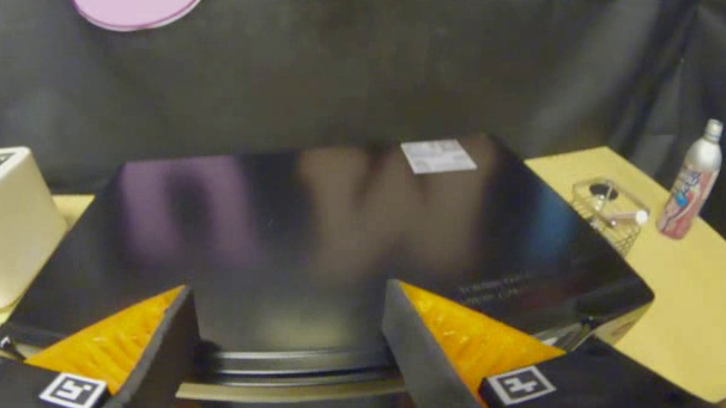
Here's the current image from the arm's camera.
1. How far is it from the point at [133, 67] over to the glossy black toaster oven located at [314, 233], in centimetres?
50.1cm
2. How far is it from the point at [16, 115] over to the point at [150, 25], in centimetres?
35.9cm
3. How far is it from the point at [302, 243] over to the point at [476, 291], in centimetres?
9.5cm
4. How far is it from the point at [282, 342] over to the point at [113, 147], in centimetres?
60.7cm
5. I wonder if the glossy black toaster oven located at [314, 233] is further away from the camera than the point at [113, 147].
Nope
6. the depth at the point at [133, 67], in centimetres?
49.8cm
